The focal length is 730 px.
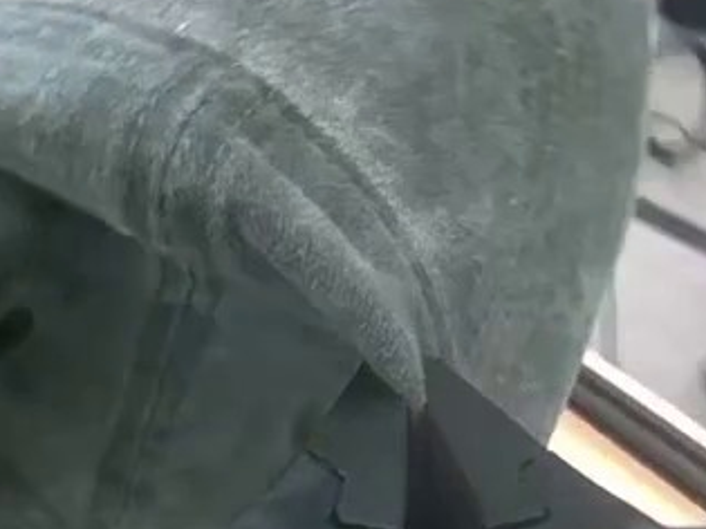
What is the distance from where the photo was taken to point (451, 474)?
0.074 metres

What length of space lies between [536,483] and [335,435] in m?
0.021

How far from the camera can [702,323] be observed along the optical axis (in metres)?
1.488

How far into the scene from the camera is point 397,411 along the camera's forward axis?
0.281 ft

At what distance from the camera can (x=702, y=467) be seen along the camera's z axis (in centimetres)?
37.5

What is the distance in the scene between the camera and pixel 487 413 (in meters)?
0.085

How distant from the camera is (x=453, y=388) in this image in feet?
0.300

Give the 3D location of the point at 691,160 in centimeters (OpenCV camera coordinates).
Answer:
(84.9, -26.2, 184.2)

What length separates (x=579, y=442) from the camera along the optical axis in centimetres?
40.6

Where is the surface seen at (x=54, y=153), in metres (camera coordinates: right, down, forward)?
(-0.036, -0.013, 0.087)

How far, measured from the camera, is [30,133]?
0.086 meters

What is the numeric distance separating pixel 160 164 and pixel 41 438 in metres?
0.057

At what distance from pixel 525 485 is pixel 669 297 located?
161.9cm

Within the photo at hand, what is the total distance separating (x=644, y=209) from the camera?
1.742m

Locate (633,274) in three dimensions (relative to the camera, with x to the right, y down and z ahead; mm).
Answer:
(611, 22, 1601)
